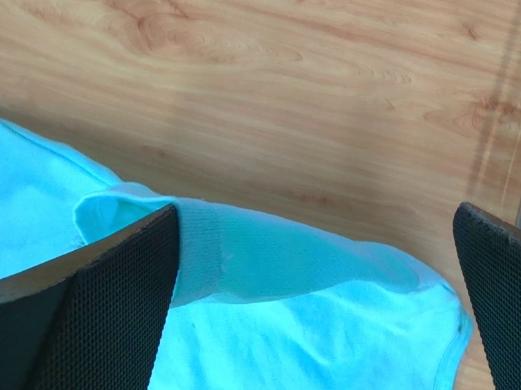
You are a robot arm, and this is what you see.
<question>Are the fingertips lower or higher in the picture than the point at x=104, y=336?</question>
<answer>In the picture, the fingertips appear higher than the point at x=104, y=336.</answer>
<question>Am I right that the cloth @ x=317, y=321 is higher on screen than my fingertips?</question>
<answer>No.</answer>
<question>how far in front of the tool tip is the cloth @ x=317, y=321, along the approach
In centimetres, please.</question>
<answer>Looks like 4.6 cm.</answer>
